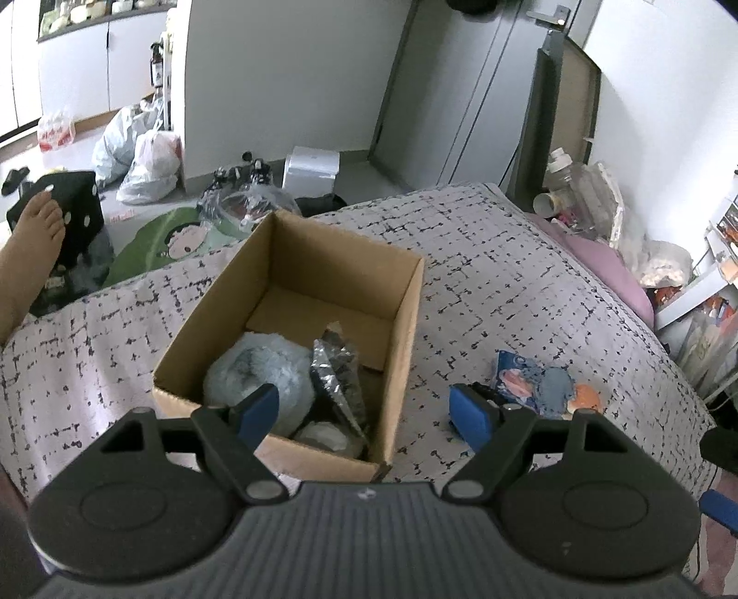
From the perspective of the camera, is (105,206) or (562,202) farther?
(105,206)

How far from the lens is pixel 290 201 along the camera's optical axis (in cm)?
107.5

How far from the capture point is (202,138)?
1.045m

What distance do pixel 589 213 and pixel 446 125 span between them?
2.531ft

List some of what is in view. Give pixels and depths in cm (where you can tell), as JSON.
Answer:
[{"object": "open cardboard box", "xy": [401, 317]}, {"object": "pale blue fluffy ball", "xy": [254, 369], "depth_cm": 23.0}, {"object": "green mat", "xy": [162, 243], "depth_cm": 96.0}]

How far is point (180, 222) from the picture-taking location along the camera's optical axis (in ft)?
3.395

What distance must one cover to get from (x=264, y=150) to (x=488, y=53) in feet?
3.135

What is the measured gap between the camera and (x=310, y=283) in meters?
0.347

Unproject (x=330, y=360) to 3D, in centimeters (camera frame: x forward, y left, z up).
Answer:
(23.6, 2.4, -3.7)

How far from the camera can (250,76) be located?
37.93 inches

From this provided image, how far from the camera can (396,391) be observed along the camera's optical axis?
22.5 cm

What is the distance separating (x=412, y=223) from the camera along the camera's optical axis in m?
0.488

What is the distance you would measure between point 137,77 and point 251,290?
221.5 centimetres

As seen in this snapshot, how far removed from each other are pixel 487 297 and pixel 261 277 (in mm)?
283

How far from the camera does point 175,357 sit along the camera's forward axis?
0.651 feet

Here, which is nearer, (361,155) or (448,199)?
(448,199)

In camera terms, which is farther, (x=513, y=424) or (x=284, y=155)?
(x=284, y=155)

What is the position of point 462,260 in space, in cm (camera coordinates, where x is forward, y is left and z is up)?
(46.3, -13.6, 6.6)
